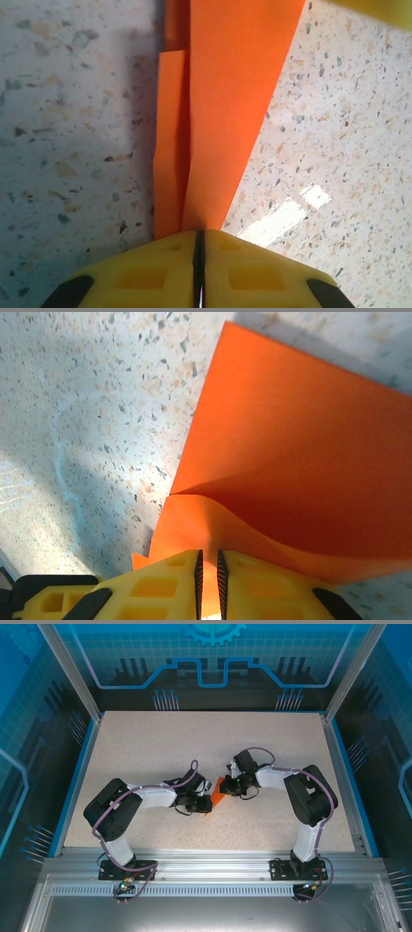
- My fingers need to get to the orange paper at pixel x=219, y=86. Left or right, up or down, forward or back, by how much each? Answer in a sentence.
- The gripper-frame move from the fingertips to the orange paper at pixel x=219, y=86 is 5mm to the right, 46mm up and 13mm forward.
